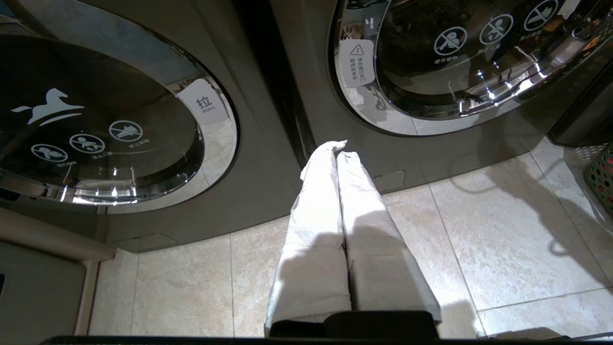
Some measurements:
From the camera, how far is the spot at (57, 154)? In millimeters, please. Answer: Roughly 593 millimeters
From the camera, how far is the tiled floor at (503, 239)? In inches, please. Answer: Roughly 34.9 inches
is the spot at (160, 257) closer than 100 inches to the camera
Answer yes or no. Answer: Yes
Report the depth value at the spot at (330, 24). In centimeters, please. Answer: Roughly 46.3 centimeters
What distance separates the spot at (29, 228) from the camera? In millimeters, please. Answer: Roughly 835 millimeters
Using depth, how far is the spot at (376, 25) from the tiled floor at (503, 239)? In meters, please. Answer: Roughly 0.746 meters
